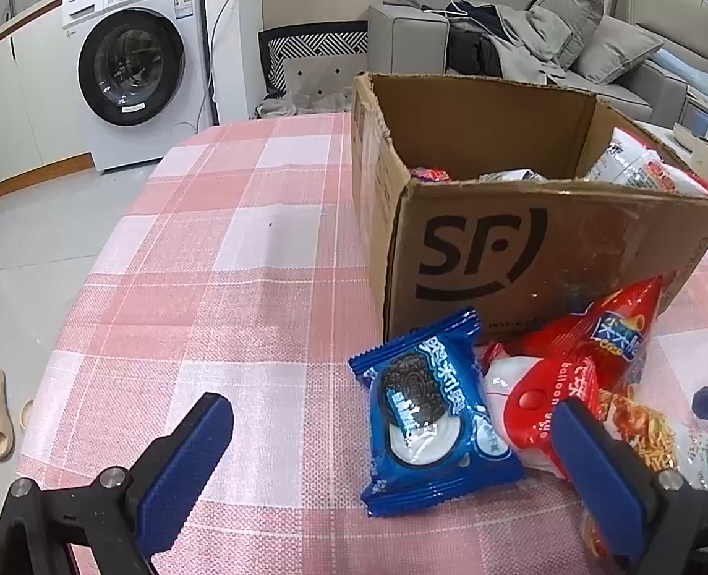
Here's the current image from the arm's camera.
Which sits closer to the camera, the white-and-red noodle-snack bag @ [656, 438] or the red cone-snack bag @ [613, 326], in this frame? Use a full sentence.
Answer: Measured from the camera, the closer of the white-and-red noodle-snack bag @ [656, 438] and the red cone-snack bag @ [613, 326] is the white-and-red noodle-snack bag.
In three-dimensional space, how far apart are the washing machine @ [149, 60] and the red-and-white bag @ [532, 413]? Use a full sentence.
Answer: In the real scene, the washing machine @ [149, 60] and the red-and-white bag @ [532, 413] are separated by 219.3 centimetres, point to point.
the camera and the blue cookie pack @ [433, 419] more than 10 centimetres apart? Reply YES or NO.
Answer: YES
Say the depth of the open cardboard box @ [557, 246]. Use a full sentence.
Answer: The camera sees the open cardboard box @ [557, 246] at a depth of 19.1 centimetres.
How far does the point at [567, 23] lie from the point of view of this shot? Use a full sentence.
Answer: From where the picture was taken, the point at [567, 23] is about 145.6 centimetres away.
Tell me which of the point at [141, 173] and the washing machine @ [149, 60] is more distant from the lens. Use a full sentence.
Answer: For the point at [141, 173] versus the washing machine @ [149, 60], the deeper object is the point at [141, 173].
Say which is nearer to the lens: the red-and-white bag @ [532, 413] or the sofa @ [406, 39]. Use a full sentence.
Answer: Between the red-and-white bag @ [532, 413] and the sofa @ [406, 39], the one closer to the camera is the red-and-white bag.
I need to know which is nearer the camera, the point at [258, 336] or the point at [275, 506]. Use a full sentence.
Answer: When the point at [258, 336] and the point at [275, 506] are compared by distance to the camera, the closer is the point at [275, 506].
